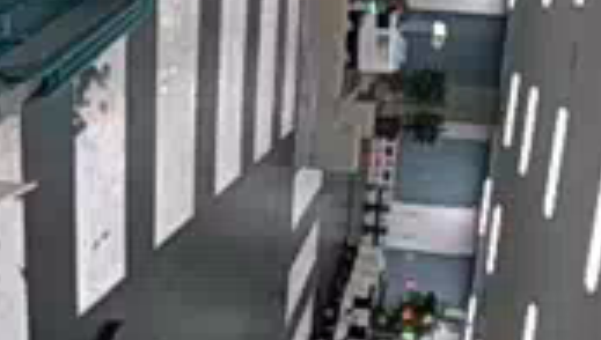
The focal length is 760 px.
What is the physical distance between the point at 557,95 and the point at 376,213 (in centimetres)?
618.8

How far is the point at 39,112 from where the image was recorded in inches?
84.56

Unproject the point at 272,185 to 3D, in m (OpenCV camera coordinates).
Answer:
(-0.213, 0.126, 5.810)

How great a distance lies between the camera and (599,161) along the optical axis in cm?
665.0

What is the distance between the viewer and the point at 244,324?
5259 millimetres

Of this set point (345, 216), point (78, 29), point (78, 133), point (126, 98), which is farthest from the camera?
point (345, 216)

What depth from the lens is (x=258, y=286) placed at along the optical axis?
5689mm

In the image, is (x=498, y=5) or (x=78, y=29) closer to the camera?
(x=78, y=29)

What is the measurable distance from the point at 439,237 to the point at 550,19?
19.006ft

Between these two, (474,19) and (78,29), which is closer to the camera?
(78,29)

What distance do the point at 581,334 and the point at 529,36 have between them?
19.791ft

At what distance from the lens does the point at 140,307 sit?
10.249 feet

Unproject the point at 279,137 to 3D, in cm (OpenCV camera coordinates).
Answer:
(-16.3, -25.4, 596.3)

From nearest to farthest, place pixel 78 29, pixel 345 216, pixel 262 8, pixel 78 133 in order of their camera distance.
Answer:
1. pixel 78 29
2. pixel 78 133
3. pixel 262 8
4. pixel 345 216

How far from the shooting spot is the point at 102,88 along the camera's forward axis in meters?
2.559

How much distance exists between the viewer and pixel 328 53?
23.354 ft

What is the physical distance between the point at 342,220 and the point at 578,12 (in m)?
5.201

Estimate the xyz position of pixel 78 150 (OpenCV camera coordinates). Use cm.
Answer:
(-70.5, -5.9, 240.2)

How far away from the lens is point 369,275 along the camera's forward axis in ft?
40.250

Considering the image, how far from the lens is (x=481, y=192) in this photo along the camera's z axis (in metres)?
14.280

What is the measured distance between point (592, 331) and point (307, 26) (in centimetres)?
353.8

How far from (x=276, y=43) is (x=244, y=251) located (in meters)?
1.493
